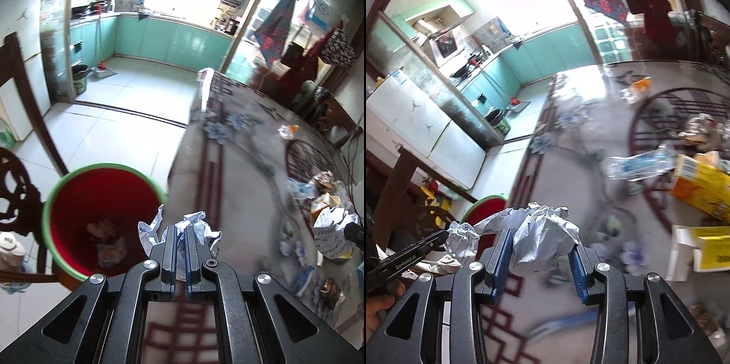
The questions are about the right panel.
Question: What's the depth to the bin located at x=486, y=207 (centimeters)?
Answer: It's about 53.1 cm away.

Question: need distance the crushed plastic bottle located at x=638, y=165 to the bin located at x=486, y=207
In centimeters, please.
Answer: It comes to 46.0 cm.

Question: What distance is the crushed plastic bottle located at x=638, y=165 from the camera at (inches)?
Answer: Depth: 9.1 in.

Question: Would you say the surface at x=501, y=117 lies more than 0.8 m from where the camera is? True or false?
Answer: true

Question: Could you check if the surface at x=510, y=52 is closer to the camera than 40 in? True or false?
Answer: false

